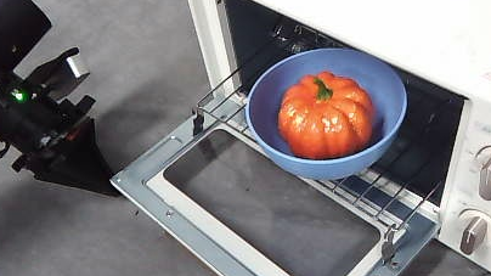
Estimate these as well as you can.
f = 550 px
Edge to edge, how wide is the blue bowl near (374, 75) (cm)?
Looks like 12.8 centimeters.
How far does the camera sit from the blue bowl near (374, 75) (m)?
Around 0.477 meters.
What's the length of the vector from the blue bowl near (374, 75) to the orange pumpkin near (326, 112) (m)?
That's roughly 0.062 meters.
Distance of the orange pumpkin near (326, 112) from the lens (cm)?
Maybe 45.4 centimeters.
